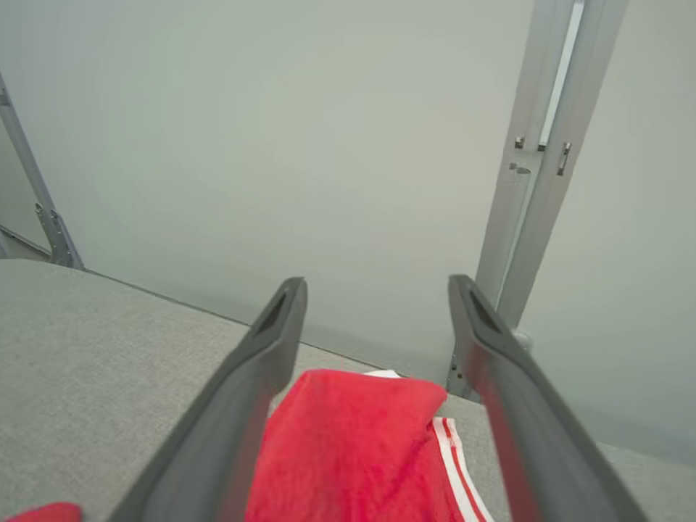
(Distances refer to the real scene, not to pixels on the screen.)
Query: I'd like to know the distance between point (x=523, y=371) and point (x=15, y=67). Reply in plain English.
Result: Straight line: 37.0 inches.
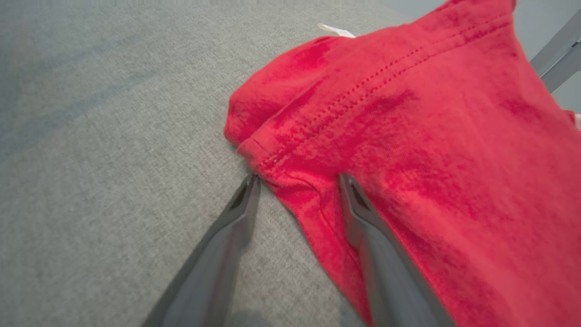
Query: I'd like to know the distance between the red cloth @ (x=408, y=114) and point (x=251, y=300). Reply in plain English.
Result: Straight line: 3.7 inches.
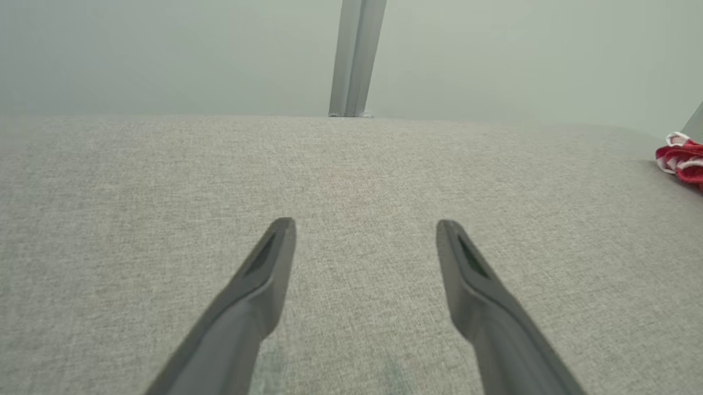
Query: I'd like to know the distance between point (x=631, y=218) and point (x=183, y=158). Reply in plain English.
Result: Straight line: 12.8 inches.
